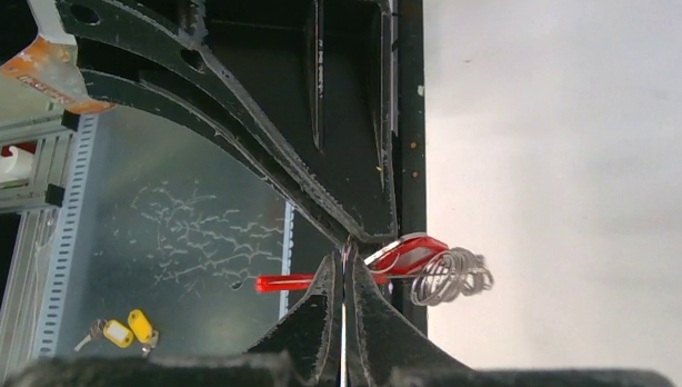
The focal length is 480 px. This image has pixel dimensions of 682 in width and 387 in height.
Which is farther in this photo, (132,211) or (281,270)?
(132,211)

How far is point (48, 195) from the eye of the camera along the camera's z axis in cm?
69.3

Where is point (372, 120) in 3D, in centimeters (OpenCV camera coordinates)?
(1.1, -2.4, 16.2)

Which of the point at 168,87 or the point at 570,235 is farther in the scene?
the point at 570,235

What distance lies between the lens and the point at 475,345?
0.449 m

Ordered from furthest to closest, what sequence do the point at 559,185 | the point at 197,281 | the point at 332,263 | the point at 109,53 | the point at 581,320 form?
the point at 197,281 → the point at 559,185 → the point at 581,320 → the point at 109,53 → the point at 332,263

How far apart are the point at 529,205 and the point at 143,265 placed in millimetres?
469

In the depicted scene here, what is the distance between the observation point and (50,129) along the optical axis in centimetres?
74.4

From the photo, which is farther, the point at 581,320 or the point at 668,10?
the point at 668,10

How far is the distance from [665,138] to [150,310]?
0.593 meters

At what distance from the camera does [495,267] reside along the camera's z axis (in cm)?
46.3

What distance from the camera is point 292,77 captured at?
0.514 feet

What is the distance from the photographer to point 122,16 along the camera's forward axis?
0.136m

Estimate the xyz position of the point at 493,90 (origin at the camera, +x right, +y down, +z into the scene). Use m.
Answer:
(0.165, -0.111, 0.519)

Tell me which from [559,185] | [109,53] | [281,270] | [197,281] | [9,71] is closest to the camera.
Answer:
[109,53]

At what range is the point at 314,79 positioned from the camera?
6.17 inches

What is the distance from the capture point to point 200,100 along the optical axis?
0.548 ft

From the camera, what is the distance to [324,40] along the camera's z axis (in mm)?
163

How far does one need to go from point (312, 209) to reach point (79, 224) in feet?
2.066

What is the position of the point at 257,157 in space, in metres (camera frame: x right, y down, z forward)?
(-0.029, -0.012, 0.167)

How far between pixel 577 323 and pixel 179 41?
41.6 cm

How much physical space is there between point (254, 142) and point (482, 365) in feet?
1.203

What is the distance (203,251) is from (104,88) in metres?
0.437
